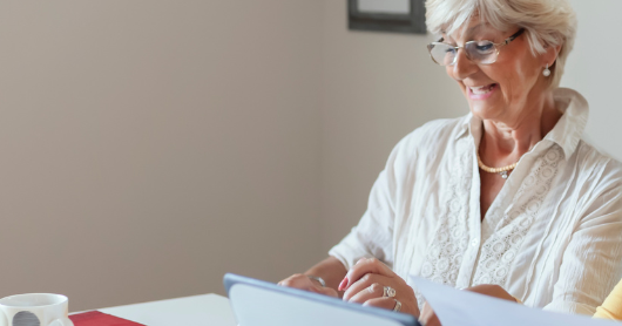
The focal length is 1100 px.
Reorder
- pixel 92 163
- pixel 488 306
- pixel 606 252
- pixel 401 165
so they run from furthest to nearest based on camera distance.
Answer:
pixel 92 163, pixel 401 165, pixel 606 252, pixel 488 306

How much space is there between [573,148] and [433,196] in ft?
0.94

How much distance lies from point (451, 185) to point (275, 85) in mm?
1574

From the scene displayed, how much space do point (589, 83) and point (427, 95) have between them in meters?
0.59

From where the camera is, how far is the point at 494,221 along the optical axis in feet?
6.26

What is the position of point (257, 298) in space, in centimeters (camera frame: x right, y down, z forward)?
(-5, 13, 104)

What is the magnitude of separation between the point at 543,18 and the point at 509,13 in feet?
0.22

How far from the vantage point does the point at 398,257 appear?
2089 millimetres

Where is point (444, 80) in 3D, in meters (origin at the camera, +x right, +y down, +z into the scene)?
(0.39, -0.24, 3.23)

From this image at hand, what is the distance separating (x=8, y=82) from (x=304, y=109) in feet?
3.25

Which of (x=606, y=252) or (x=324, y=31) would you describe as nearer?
(x=606, y=252)

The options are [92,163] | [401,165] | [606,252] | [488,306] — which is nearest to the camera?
[488,306]

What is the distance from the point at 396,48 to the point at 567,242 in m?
1.68

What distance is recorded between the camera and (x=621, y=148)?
2791mm

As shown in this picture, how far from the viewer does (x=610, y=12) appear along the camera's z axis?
2761mm

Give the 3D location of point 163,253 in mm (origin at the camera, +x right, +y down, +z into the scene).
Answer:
(-420, 262, 3301)

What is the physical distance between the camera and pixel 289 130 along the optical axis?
11.7 ft

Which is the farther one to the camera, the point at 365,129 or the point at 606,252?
the point at 365,129

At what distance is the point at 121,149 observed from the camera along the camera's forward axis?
3.17 m

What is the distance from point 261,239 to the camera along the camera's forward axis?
11.6 feet

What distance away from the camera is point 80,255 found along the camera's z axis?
3.12 m

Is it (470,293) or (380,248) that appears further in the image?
(380,248)

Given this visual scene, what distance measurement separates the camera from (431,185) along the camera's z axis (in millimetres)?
2045
